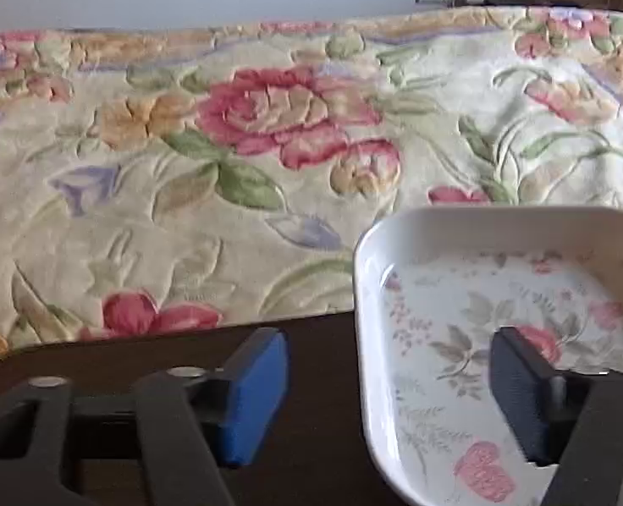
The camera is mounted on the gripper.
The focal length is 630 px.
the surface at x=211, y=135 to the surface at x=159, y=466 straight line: 0.790 meters
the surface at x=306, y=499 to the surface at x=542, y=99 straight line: 0.881 meters
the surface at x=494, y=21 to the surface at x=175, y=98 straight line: 0.632 meters
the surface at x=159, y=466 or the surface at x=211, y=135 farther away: the surface at x=211, y=135
